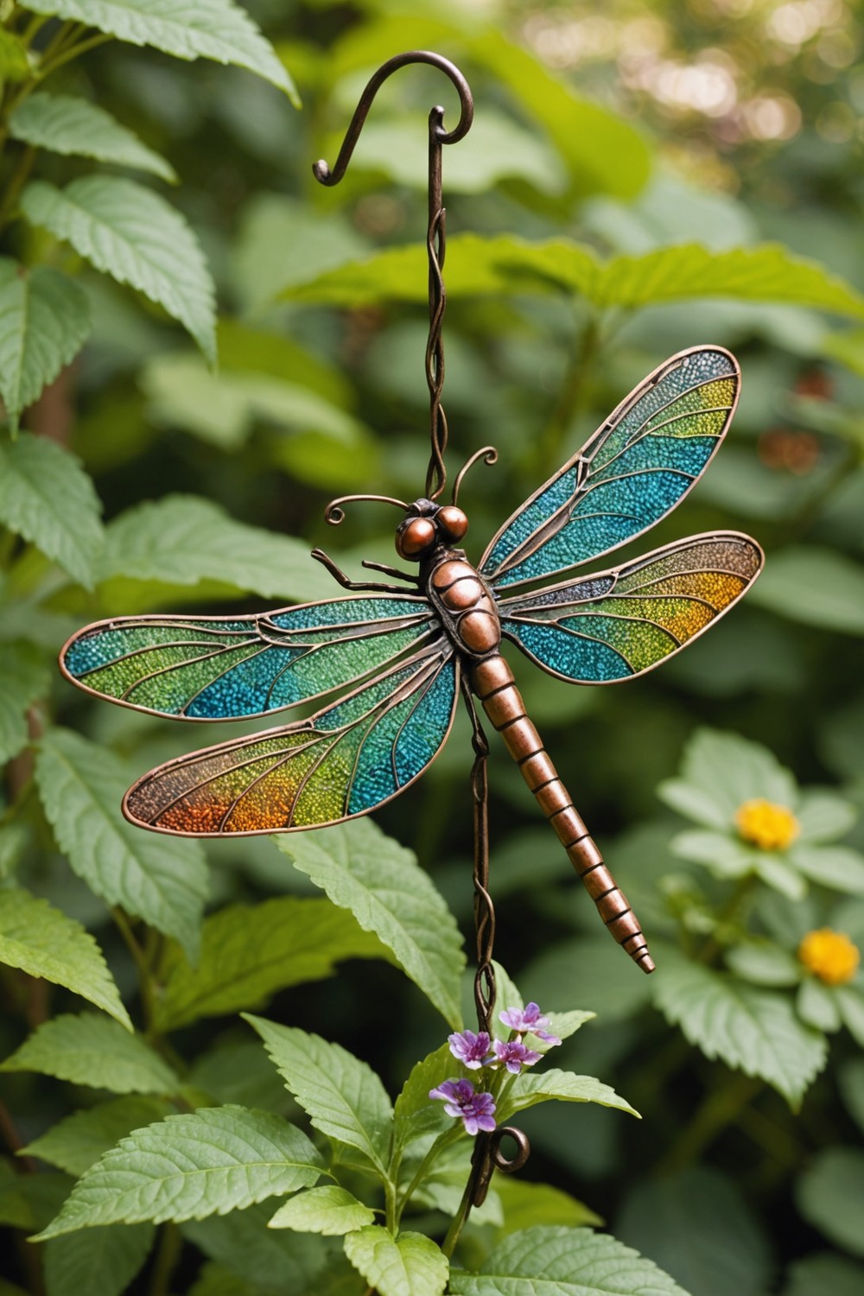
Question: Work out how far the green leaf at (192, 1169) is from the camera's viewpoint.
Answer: approx. 48.2 cm

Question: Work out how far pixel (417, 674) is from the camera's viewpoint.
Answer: approx. 51.7 cm

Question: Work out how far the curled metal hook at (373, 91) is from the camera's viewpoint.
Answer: approx. 49.9 cm

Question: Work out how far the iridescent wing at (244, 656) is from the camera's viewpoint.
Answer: approx. 50.2 cm

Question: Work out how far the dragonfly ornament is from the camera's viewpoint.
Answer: approx. 51.7 cm

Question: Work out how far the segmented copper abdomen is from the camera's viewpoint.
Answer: approx. 51.5 cm

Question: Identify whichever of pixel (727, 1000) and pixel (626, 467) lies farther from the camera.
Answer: pixel (727, 1000)

